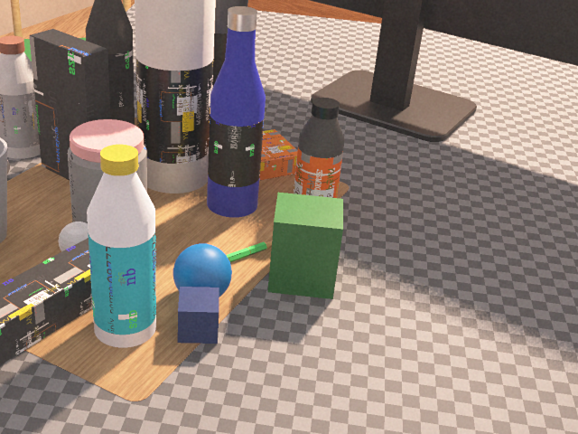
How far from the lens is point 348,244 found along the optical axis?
860 millimetres

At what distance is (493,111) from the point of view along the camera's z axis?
3.981 feet

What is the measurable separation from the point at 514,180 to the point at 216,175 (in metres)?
0.408

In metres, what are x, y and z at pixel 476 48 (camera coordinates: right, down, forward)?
(0.351, -0.316, 1.466)

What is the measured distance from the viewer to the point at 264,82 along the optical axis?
1240mm

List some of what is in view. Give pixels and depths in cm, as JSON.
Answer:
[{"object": "box", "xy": [7, 318], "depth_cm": 64.2}, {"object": "ball", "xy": [202, 268], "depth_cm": 71.5}, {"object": "block", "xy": [305, 245], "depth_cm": 74.0}, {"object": "bottle", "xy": [236, 122], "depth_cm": 82.3}]

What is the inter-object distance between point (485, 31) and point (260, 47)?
1.459 ft

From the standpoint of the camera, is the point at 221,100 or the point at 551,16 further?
the point at 551,16

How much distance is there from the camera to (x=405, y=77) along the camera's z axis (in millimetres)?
1136

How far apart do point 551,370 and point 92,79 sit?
554mm

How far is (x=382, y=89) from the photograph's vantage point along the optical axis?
1.164 m

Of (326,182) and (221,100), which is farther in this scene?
(326,182)

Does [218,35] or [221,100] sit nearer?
[221,100]

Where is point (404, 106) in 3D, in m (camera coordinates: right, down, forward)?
(0.171, -0.165, 1.160)

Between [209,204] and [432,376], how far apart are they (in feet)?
1.101

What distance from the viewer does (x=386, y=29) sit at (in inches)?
44.10

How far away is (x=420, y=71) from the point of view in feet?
4.385

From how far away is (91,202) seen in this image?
630 mm
